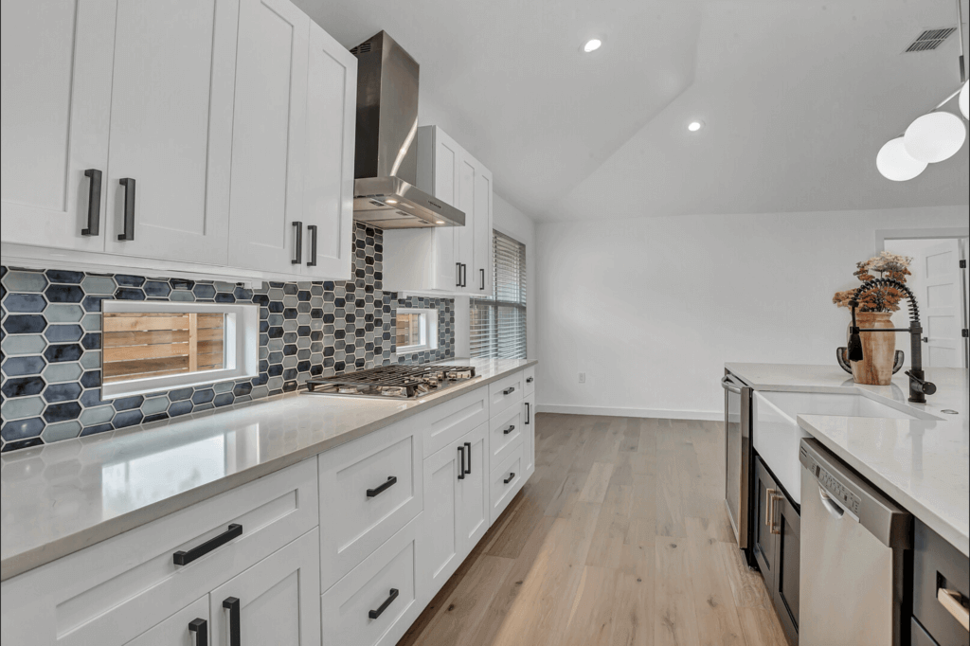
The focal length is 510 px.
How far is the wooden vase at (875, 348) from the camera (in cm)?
209.8
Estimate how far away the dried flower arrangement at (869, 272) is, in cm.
227.5
